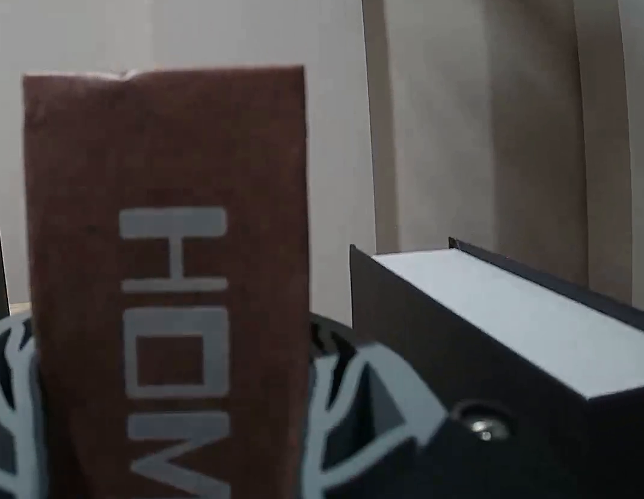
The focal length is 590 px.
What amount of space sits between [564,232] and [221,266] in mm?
1980

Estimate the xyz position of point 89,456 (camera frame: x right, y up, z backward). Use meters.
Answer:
(-0.038, -0.036, -0.098)

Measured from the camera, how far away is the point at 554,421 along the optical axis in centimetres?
12.8

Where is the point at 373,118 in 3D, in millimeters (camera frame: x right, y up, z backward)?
(157, 358, -1665)

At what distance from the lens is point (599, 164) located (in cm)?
183.6

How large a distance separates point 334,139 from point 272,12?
339 millimetres

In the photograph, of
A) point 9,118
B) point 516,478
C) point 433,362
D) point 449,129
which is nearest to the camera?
point 516,478

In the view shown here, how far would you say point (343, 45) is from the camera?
4.599 feet

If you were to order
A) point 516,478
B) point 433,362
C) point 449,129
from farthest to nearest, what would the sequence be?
point 449,129 → point 433,362 → point 516,478

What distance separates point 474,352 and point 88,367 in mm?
86

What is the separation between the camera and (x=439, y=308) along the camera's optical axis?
16.0cm

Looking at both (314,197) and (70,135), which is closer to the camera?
(70,135)

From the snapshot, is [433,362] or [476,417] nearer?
[476,417]

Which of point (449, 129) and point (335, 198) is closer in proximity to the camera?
point (335, 198)

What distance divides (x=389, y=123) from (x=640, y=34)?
2.525ft

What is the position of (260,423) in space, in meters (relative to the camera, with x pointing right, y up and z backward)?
(-0.010, -0.030, -0.103)

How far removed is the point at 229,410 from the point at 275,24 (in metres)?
1.358

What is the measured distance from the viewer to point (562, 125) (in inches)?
73.46

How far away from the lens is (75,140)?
0.086 meters

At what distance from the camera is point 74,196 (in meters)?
0.088

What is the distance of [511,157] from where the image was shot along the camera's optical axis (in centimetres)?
182.3

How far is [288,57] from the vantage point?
1.363m

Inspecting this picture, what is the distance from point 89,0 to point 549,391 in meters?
1.522
